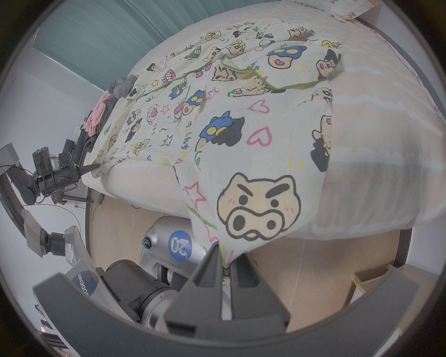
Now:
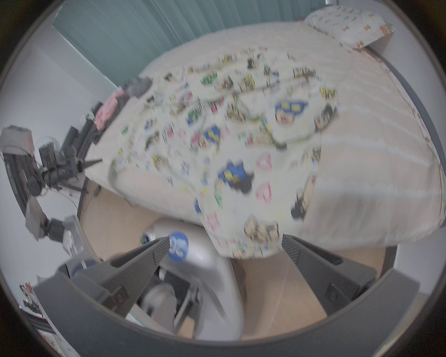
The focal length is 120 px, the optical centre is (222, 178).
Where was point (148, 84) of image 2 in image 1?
[133, 81]
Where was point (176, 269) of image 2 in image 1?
[182, 270]
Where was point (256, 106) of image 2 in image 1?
[248, 62]
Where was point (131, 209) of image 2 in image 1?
[135, 212]
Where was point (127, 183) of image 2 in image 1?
[115, 180]
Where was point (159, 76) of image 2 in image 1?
[143, 70]
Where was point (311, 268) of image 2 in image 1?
on the gripper
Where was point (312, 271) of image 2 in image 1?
on the gripper
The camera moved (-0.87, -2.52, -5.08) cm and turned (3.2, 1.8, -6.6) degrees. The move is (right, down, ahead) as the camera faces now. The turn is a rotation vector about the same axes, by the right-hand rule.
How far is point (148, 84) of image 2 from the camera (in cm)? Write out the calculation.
In image 1: (133, 81)
Lens distortion: too large to triangulate
Depth by eye ≈ 46.8 cm
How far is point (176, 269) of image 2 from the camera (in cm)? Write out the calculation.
In image 1: (182, 270)
Lens distortion: too large to triangulate
Depth by eye ≈ 33.5 cm
